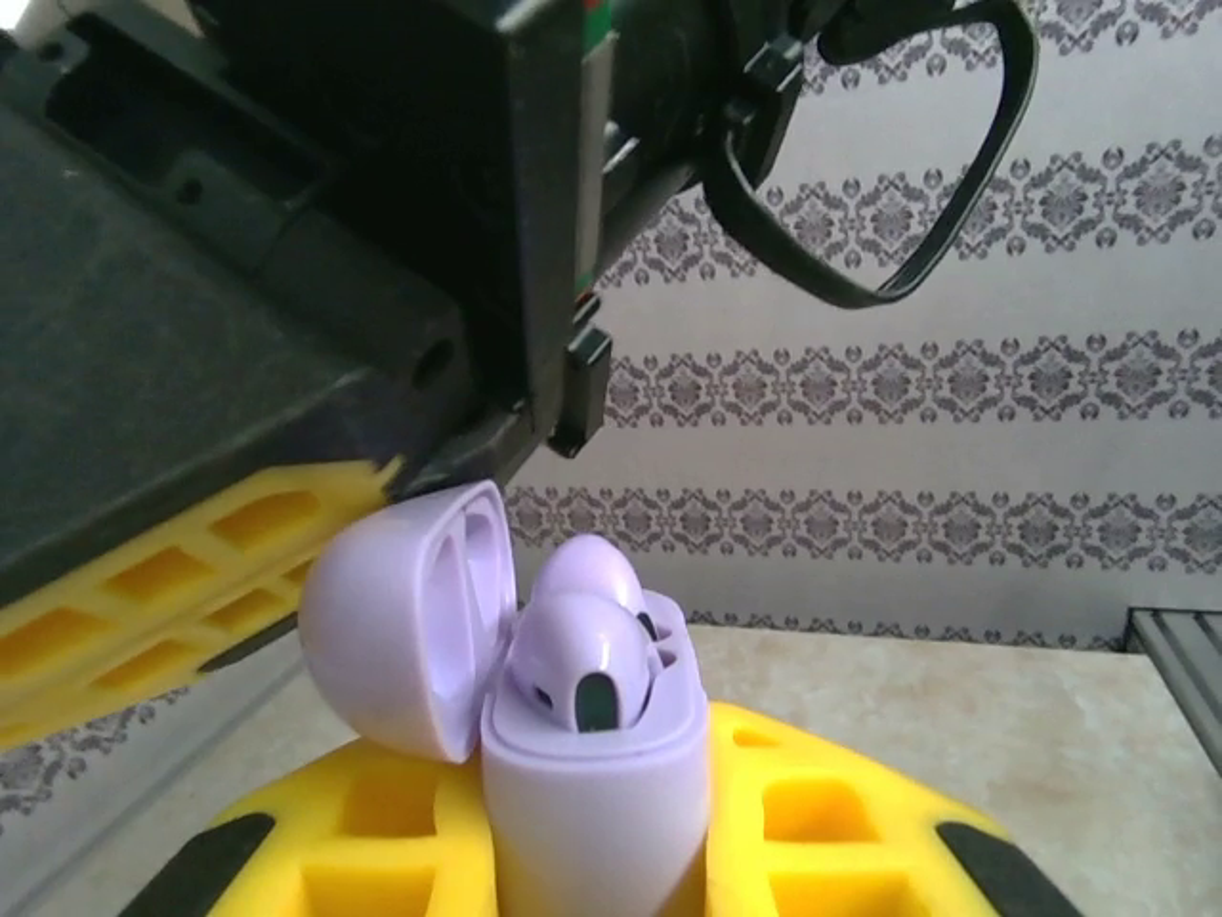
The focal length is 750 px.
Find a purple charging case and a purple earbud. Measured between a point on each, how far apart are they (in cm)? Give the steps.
Purple charging case: at (594, 810), depth ≈ 5.9 cm
Purple earbud: at (590, 660), depth ≈ 6.1 cm
Gap across the image ≈ 1.1 cm
Depth gap = 6.1 − 5.9 = 0.2 cm
Distance = √(gap across the image² + depth gap²) = √(1.1² + 0.2²) = 1.1 cm
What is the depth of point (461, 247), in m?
0.071
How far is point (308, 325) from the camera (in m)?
0.067
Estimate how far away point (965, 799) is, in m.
0.466
